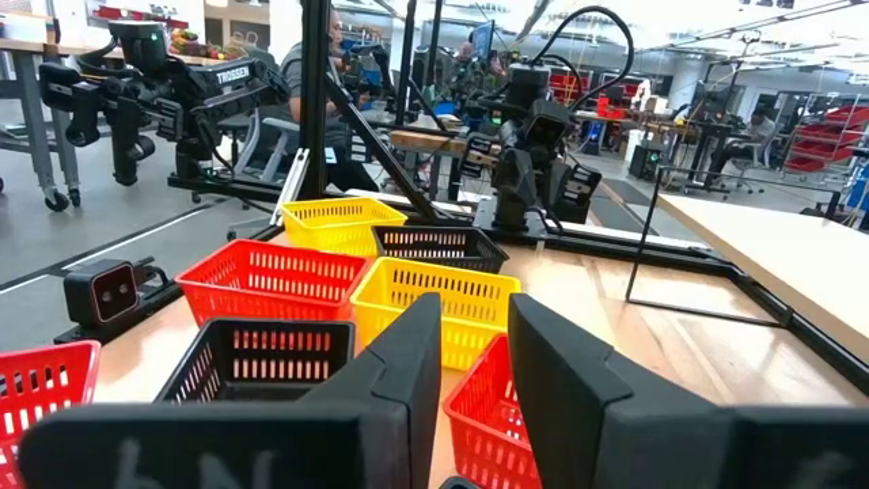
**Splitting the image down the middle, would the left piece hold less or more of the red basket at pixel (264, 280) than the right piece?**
more

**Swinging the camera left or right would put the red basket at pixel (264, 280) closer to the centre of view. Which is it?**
left

